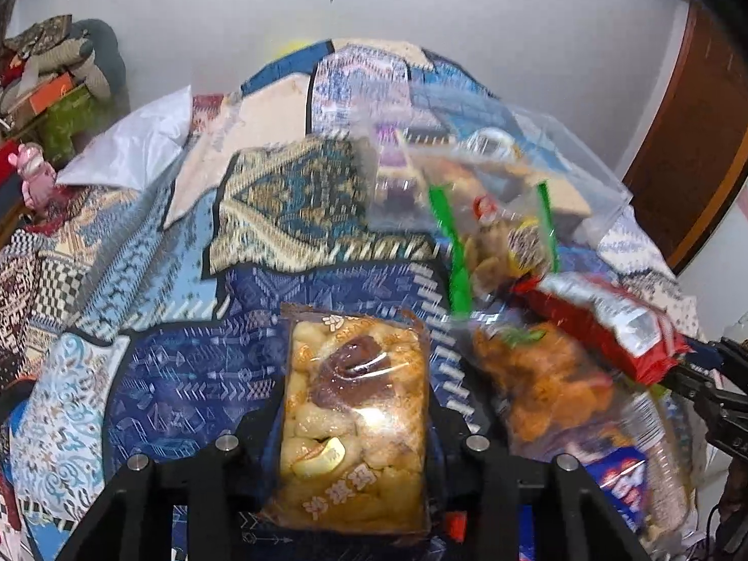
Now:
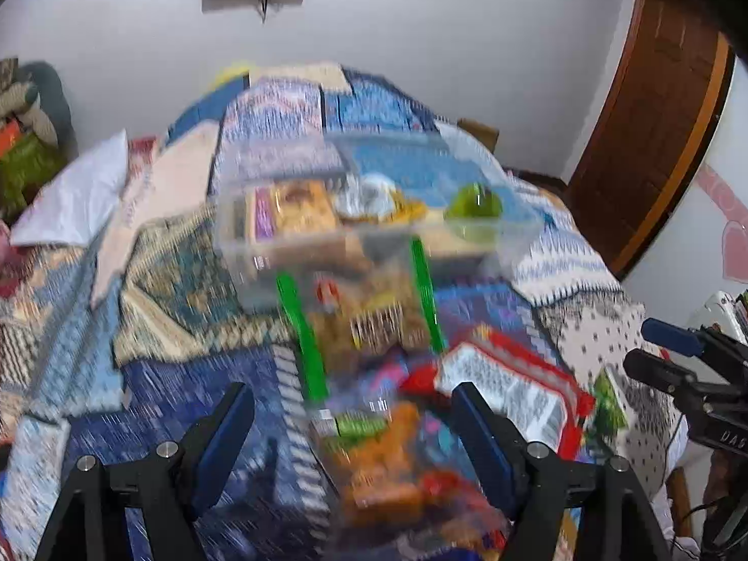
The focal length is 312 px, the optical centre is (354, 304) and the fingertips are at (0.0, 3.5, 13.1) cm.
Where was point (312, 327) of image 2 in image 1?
[464, 240]
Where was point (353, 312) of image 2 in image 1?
[512, 228]
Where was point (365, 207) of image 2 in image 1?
[488, 155]
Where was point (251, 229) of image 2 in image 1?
[376, 156]
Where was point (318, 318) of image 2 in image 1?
[470, 232]
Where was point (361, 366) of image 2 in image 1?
[500, 287]
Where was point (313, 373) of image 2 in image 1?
[458, 288]
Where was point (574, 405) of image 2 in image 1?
[671, 338]
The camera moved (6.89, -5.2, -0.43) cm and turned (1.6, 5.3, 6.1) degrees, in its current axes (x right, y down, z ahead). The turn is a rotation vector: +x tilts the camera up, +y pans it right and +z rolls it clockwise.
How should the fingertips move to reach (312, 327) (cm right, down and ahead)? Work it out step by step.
In image 1: (464, 240)
Lens distortion: small
With the camera's turn undone = (464, 240) rotated by (-1.6, -5.3, -6.1) degrees = (425, 241)
Disparity in x = 425 - 312 = 113 px
Pixels from centre = 425 - 354 = 71 px
Depth = (focal length * move right - pixels from centre * move ahead) / disparity = (312 * 6.89 - 71 * (-0.43)) / 113 = (2149.68 - (-30.53)) / 113 = 2180.21 / 113 = 19.3 cm
Right of the camera = (x - centre x) * depth / focal length = (312 - 354) * 19.3 / 312 = -2.6 cm
Down from the camera = (y - centre y) * depth / focal length = (327 - 304) * 19.3 / 312 = 1.4 cm
Offset = (right, down, depth) - fingertips = (-2.6, 1.4, 19.3) - (0.0, 3.5, 13.1) = (-2.6, -2.1, 6.2) cm
If I closed now, would that point be between the fingertips? no
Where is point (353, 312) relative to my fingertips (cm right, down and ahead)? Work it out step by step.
In image 1: (512, 228)
Lens distortion: too large to triangulate
Estimated depth: about 17.0 cm
Right of the camera = (x - centre x) * depth / focal length = (353 - 354) * 17.0 / 312 = -0.1 cm
Down from the camera = (y - centre y) * depth / focal length = (312 - 304) * 17.0 / 312 = 0.4 cm
Offset = (right, down, depth) - fingertips = (-0.1, 0.4, 17.0) - (0.0, 3.5, 13.1) = (-0.1, -3.1, 3.9) cm
If I closed now, would that point be between the fingertips? no
